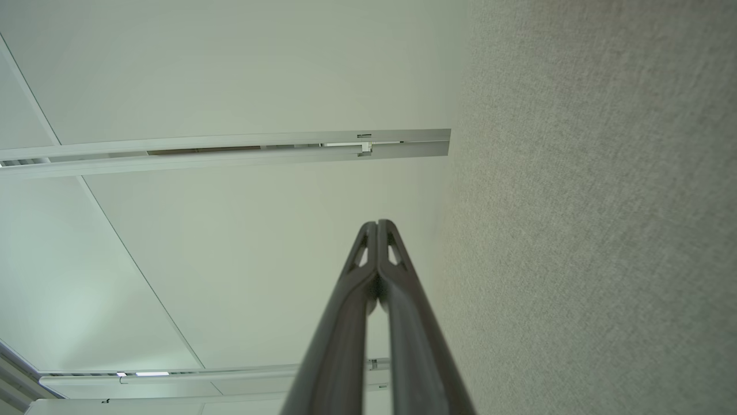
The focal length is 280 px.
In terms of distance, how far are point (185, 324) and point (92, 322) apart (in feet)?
1.083

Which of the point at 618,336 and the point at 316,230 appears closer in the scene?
the point at 618,336

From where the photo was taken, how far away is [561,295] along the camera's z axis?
18.2 cm

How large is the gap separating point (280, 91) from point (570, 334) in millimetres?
677

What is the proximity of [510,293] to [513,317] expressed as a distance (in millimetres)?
21

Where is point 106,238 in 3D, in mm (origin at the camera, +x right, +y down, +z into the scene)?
(-780, 101, 819)

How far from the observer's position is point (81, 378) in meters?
1.175

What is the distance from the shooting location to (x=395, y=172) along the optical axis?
779mm

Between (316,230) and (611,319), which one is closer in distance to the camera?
(611,319)

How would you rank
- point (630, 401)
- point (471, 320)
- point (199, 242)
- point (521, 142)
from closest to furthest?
1. point (630, 401)
2. point (521, 142)
3. point (471, 320)
4. point (199, 242)

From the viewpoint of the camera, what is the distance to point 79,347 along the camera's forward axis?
43.31 inches

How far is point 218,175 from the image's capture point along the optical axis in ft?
2.488

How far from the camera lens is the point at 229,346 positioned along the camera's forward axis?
117.3 centimetres

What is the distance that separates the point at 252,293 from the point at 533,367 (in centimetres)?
97.7

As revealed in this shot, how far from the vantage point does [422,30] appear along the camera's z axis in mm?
595

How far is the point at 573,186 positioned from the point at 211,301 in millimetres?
1153

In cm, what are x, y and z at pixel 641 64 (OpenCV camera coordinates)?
(12.5, -6.4, 12.4)

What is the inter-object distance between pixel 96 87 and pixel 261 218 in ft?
1.610

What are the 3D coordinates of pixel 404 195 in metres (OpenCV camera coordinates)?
(0.104, -0.027, 0.818)

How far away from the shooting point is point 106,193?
0.764 metres

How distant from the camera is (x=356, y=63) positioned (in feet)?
2.055

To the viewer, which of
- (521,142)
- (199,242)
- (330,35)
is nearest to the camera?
(521,142)

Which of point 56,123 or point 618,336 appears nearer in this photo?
point 618,336
